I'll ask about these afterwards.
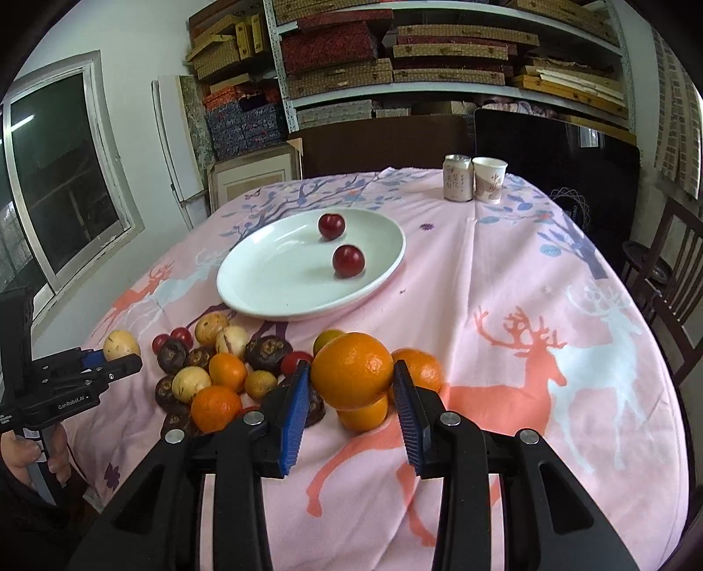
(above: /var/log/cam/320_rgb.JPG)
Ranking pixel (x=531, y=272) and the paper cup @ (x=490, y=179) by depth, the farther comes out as the paper cup @ (x=490, y=179).
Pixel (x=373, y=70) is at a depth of 0.919 meters.
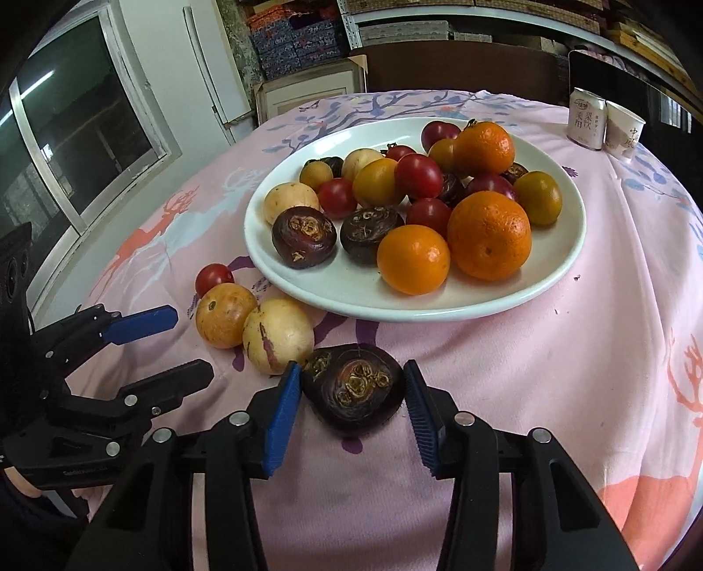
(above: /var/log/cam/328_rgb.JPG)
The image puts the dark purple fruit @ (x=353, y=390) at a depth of 0.107 meters.
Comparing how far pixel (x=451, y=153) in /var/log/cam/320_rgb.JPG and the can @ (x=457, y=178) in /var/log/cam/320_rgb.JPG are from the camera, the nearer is the can @ (x=457, y=178) in /var/log/cam/320_rgb.JPG.
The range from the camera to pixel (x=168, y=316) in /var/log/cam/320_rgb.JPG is 0.338 meters.
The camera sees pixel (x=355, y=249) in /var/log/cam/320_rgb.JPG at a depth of 0.316 meters.
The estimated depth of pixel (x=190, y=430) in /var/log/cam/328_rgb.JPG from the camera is 0.127 meters.
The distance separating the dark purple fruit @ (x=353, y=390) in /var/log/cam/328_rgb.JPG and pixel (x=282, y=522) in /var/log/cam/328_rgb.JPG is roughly 0.075 meters.
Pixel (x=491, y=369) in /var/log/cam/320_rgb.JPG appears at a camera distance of 0.203 meters.
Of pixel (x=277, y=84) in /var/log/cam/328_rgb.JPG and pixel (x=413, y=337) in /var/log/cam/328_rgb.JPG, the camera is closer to pixel (x=413, y=337) in /var/log/cam/328_rgb.JPG.
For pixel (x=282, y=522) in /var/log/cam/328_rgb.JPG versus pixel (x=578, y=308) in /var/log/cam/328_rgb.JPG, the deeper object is pixel (x=578, y=308) in /var/log/cam/328_rgb.JPG.
